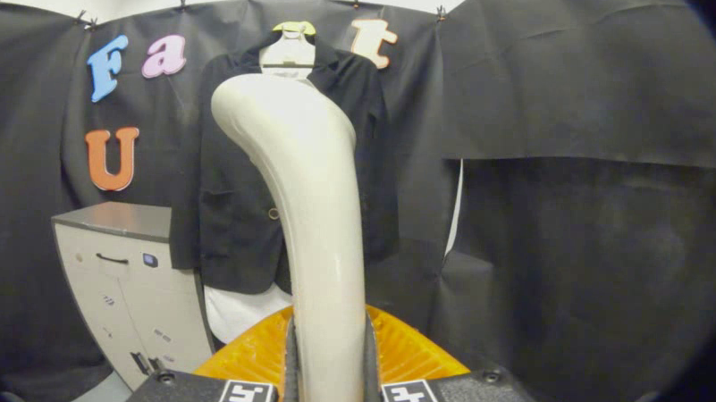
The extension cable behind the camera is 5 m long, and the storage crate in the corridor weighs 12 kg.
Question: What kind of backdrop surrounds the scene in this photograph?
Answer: The scene is surrounded by black sheeting hung up as a backdrop.

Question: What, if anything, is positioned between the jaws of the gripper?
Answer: A long, smooth, off-white object with a curved upper end is positioned between the jaws.

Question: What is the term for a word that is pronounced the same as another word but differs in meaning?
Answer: Such a word is called a homophone.

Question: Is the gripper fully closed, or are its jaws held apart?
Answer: The jaws of the gripper are held partly apart rather than being fully closed.

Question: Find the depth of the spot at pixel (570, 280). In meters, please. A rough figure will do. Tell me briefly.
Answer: Roughly 0.56 m from the viewpoint.

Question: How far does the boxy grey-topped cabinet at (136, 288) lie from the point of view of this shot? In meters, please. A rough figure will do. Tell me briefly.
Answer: Estimated at 0.56 m.

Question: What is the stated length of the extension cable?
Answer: The extension cable is stated to be 5 m long.

